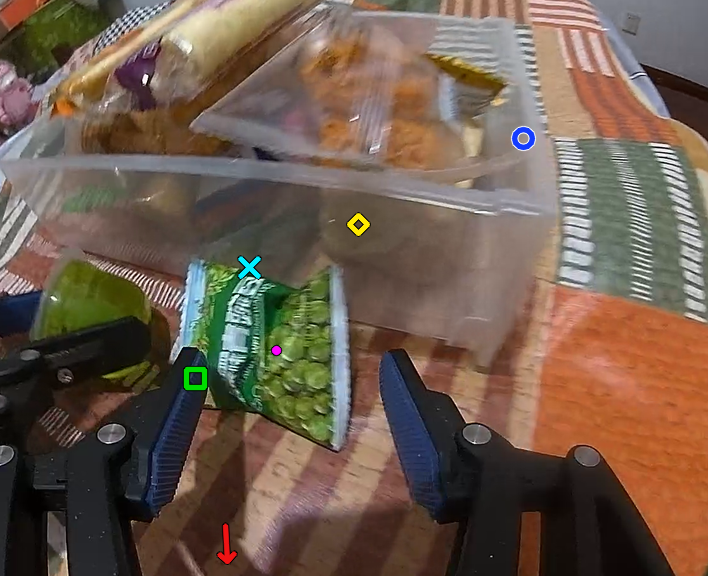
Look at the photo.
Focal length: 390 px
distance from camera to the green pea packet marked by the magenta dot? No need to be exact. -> Approximately 12 centimetres.
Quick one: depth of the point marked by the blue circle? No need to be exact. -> Approximately 10 centimetres.
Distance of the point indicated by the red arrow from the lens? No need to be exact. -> Approximately 9 centimetres.
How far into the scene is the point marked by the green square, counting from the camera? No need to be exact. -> Approximately 10 centimetres.
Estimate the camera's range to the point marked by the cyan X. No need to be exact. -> Approximately 14 centimetres.
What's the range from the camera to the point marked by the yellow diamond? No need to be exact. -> Approximately 10 centimetres.
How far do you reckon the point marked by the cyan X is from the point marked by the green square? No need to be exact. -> Approximately 5 centimetres.
